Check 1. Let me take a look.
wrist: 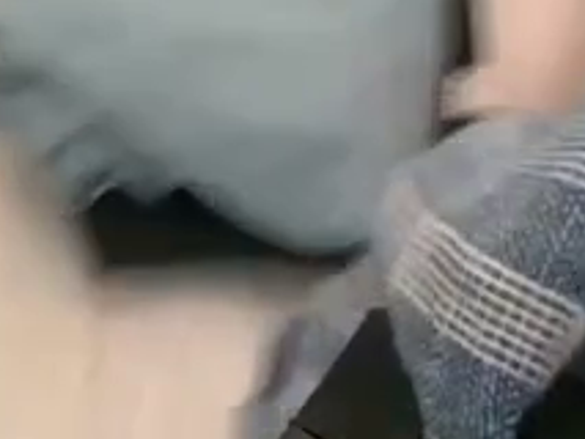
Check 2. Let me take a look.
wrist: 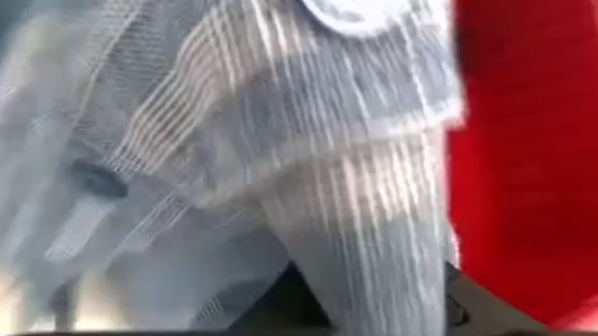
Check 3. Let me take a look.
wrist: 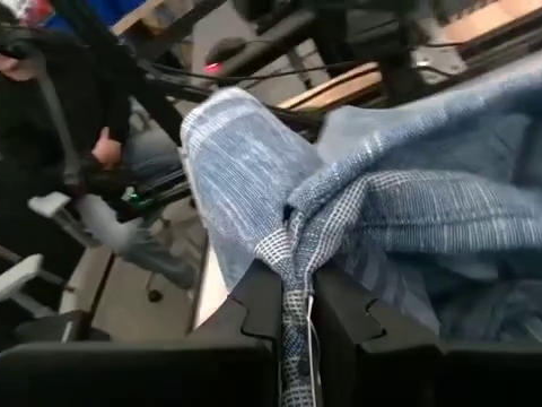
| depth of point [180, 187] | 74.1 centimeters |
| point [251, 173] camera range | 11.1 centimeters |
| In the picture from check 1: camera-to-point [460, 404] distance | 7.8 centimeters |
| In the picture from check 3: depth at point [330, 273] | 8.8 centimeters |
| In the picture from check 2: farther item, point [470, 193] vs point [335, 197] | Point [470, 193] |
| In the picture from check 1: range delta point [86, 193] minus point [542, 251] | 45.9 centimeters |
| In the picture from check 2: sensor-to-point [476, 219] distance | 70.0 centimeters |
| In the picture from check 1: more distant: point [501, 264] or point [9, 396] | Point [9, 396] |
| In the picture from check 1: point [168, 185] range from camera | 53.1 centimeters |
